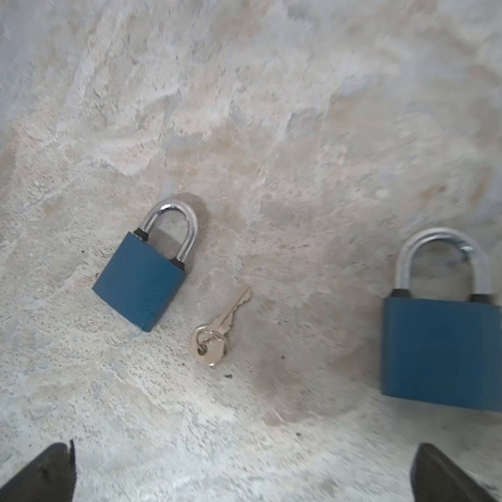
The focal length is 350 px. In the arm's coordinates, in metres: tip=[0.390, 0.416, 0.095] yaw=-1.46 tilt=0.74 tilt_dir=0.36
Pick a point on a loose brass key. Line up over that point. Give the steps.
Loose brass key: pixel (219, 330)
Going straight down, the gripper lands at: (264, 421)
Error right in the image ≈ -0.022 m
Error up in the image ≈ 0.040 m
Image right, in the arm's axes = (cos(yaw), sin(yaw)) = (cos(-1.46), sin(-1.46)) = (0.111, -0.994)
Image up, in the arm's axes = (-sin(yaw), cos(yaw)) = (0.994, 0.111)
Move = error right * image right + error up * image up = -0.022 * (0.111, -0.994) + 0.040 * (0.994, 0.111) = (0.037, 0.026) m
New position = tip + move = (0.390, 0.416) + (0.037, 0.026) = (0.427, 0.442) m
Distance to move = sqrt(0.037^2 + 0.026^2) = 0.045 m
Lined up to begin with (within 0.02 m)? 0.045 >= 0.02, so no
